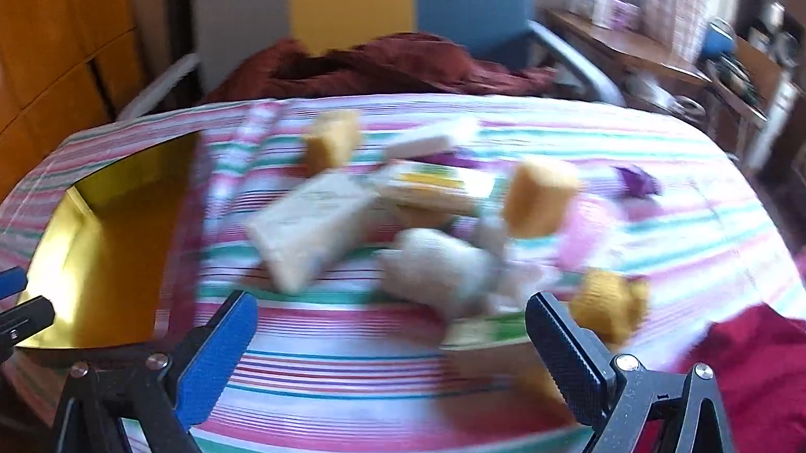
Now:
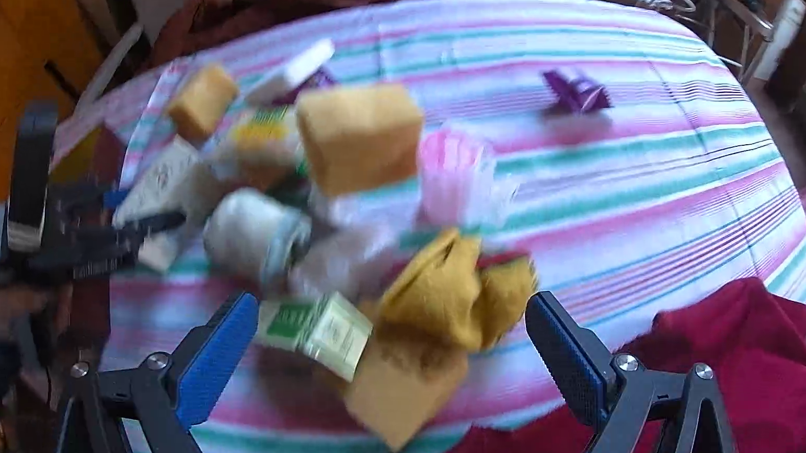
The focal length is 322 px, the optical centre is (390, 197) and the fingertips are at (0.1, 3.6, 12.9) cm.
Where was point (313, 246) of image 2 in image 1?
[503, 275]
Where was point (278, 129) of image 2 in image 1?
[454, 181]
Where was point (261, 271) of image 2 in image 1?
[457, 295]
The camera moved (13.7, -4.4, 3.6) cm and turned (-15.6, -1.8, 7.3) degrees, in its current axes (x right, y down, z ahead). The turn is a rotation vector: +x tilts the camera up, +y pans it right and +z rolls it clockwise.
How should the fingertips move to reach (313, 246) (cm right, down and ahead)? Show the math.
Match in image 1: (503, 275)
Lens distortion: small
Without the rotation = (503, 275) rotated by (15.6, 1.8, -7.3) degrees = (515, 171)
Disparity in x = 515 - 313 = 202 px
Pixels from centre = 515 - 390 = 125 px
Depth = (focal length · move right - pixels from centre · move ahead) / disparity = (322 · 13.7 - 125 · 3.6) / 202 = (4411.4 - 450) / 202 = 3961.4 / 202 = 19.6 cm
Right of the camera = (x - centre x) · depth / focal length = (313 - 390) · 19.6 / 322 = -4.7 cm
Down from the camera = (y - centre y) · depth / focal length = (246 - 197) · 19.6 / 322 = 3.0 cm
From the fingertips = (right, down, depth) - fingertips = (-4.7, 3.0, 19.6) - (0.1, 3.6, 12.9) = (-4.8, -0.6, 6.7) cm
Is that point where the fingertips would close? no
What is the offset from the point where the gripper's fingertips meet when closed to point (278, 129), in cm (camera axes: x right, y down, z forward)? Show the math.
Match in image 1: (454, 181)
Lens distortion: small
Without the rotation = (454, 181) rotated by (15.6, 1.8, -7.3) degrees = (460, 80)
Disparity in x = 460 - 278 = 182 px
Pixels from centre = 460 - 390 = 70 px
Depth = (focal length · move right - pixels from centre · move ahead) / disparity = (322 · 13.7 - 70 · 3.6) / 182 = (4411.4 - 252) / 182 = 4159.4 / 182 = 22.9 cm
Right of the camera ≈ -8.5 cm
Down from the camera ≈ -5.2 cm
From the fingertips = (right, down, depth) - fingertips = (-8.5, -5.2, 22.9) - (0.1, 3.6, 12.9) = (-8.6, -8.8, 10.0) cm
Is that point where the fingertips would close? no
